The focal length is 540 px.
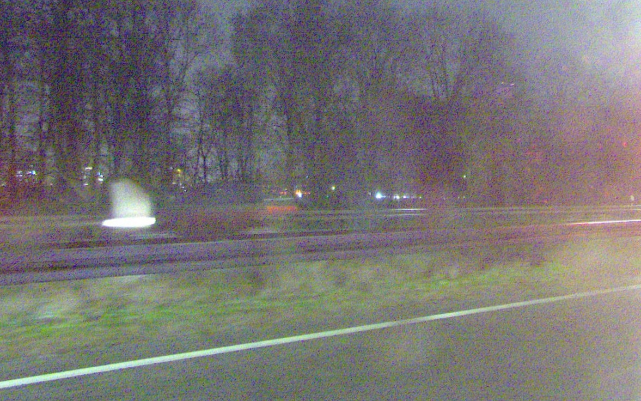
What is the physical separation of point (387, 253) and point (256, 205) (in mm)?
6060

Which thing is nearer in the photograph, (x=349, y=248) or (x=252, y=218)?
(x=349, y=248)

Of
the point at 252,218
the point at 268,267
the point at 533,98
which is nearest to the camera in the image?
the point at 268,267

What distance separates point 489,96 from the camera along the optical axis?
25.5m

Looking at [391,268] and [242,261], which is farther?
[391,268]

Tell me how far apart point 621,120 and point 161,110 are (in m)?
48.5

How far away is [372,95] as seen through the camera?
2448 centimetres

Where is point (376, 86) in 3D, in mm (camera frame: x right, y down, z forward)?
(2621, -5141, 25098)

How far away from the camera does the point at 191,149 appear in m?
27.2

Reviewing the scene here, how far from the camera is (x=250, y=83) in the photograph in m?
23.4

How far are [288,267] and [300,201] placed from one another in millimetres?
7381

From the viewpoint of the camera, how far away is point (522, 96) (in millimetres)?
25738

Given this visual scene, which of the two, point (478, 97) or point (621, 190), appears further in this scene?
point (621, 190)

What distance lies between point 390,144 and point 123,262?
2233cm

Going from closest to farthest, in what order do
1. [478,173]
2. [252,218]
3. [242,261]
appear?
[242,261] → [252,218] → [478,173]

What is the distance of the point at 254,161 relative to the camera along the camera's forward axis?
2454 centimetres

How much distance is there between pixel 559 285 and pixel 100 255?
5.85 m

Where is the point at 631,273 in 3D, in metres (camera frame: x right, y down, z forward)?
(4.82, 1.09, 8.32)

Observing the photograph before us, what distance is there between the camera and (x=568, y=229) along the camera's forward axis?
31.1 ft

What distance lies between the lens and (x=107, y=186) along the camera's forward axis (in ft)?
74.0

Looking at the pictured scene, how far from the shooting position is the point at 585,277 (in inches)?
315

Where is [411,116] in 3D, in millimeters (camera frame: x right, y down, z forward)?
(5031, -4494, 29524)

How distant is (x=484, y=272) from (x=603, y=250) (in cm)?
337
